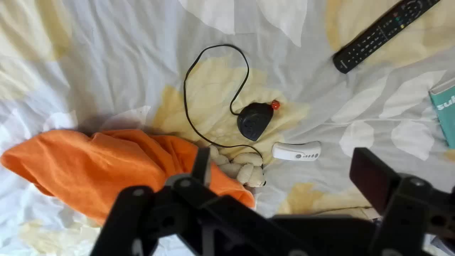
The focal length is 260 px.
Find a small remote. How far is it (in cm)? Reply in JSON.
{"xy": [290, 151], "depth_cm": 70.2}
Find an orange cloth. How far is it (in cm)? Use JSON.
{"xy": [117, 160], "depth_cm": 58.6}
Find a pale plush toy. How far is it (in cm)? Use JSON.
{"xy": [245, 167], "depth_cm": 68.9}
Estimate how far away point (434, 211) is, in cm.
10.7
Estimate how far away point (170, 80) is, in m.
0.57
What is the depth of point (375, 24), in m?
0.51
